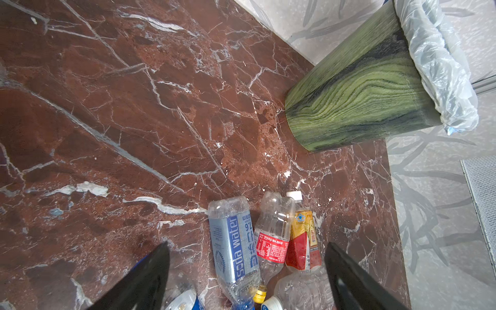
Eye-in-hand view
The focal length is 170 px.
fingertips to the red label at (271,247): 0.199 m
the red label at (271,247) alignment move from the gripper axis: 0.040 m to the right, then 0.154 m down
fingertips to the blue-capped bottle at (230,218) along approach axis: 0.117 m
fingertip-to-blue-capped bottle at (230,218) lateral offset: 0.021 m to the left
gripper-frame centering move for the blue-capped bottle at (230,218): 0.021 m to the left, then 0.096 m down
